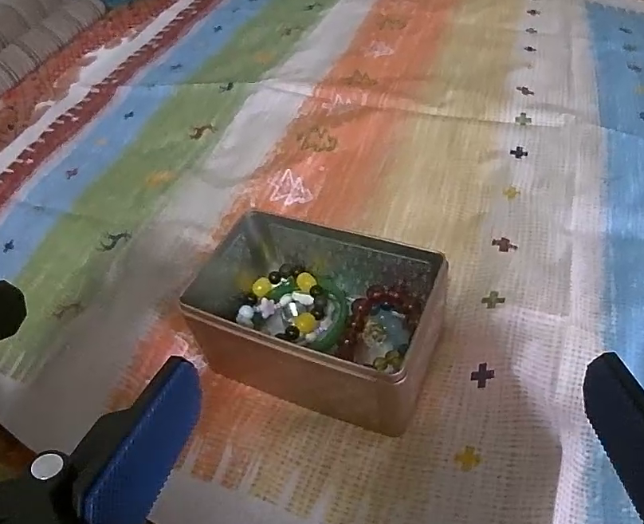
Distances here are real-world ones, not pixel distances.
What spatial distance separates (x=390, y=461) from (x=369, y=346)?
0.078m

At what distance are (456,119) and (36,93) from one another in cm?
64.2

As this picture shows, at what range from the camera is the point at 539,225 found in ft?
1.175

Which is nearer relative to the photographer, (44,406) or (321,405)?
(321,405)

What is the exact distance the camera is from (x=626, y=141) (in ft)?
1.300

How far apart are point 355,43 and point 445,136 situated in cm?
23.1

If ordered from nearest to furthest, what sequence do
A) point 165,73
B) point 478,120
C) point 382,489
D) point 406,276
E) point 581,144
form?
point 382,489, point 406,276, point 581,144, point 478,120, point 165,73

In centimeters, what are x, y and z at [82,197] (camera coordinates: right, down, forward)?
(-25.0, -6.2, 46.3)

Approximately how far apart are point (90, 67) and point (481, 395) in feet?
2.419

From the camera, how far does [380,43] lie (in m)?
0.579

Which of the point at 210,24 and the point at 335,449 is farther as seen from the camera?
the point at 210,24

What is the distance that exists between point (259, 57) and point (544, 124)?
1.209 ft

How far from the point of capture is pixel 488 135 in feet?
1.422

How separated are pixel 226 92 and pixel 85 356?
34.9cm

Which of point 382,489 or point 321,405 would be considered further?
point 321,405

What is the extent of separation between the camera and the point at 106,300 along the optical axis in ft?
1.204

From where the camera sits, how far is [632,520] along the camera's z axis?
0.651 ft

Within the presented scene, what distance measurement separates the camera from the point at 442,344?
1.002 ft

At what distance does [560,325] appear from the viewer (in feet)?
0.964

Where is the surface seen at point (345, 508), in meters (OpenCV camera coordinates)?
(0.009, 0.134, 0.243)

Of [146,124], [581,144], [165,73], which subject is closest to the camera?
[581,144]

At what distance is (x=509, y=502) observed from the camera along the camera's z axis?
22.2 centimetres

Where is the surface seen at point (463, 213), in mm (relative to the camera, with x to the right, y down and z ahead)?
(113, -39, 380)
